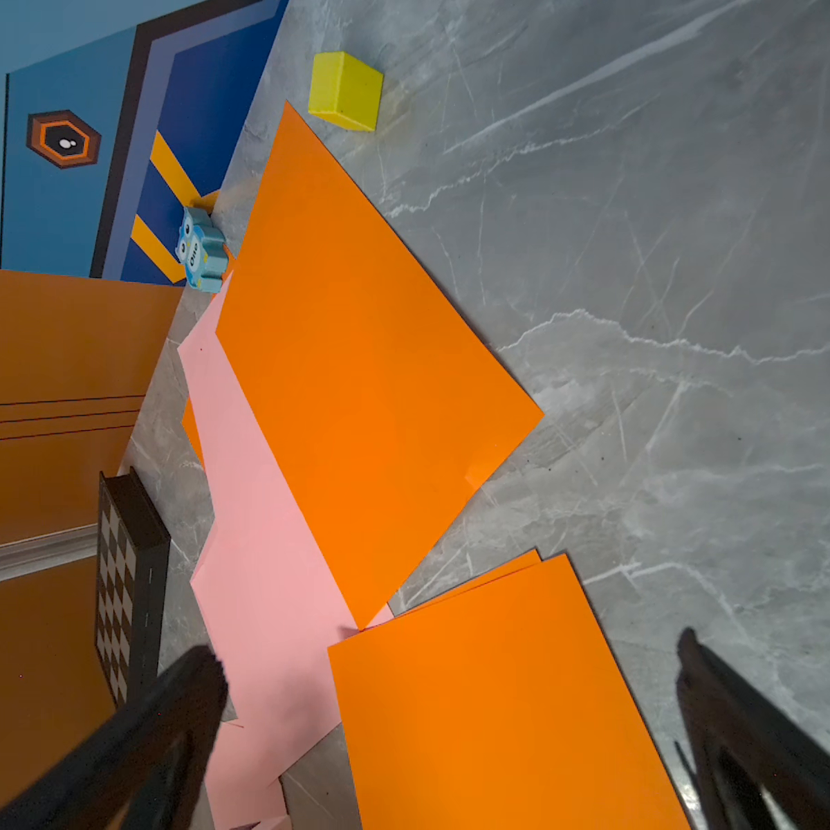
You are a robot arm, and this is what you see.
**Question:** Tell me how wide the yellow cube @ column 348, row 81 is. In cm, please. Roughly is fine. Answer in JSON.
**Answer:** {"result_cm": 4}

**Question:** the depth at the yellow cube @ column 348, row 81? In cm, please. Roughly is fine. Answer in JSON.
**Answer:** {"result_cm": 26}

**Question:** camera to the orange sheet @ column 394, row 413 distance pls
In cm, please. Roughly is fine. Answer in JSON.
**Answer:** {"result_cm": 29}

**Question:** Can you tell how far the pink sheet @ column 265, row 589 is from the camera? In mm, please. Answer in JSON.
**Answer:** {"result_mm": 422}

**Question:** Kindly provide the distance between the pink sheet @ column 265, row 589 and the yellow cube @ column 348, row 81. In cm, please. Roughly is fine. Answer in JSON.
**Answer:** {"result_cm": 38}

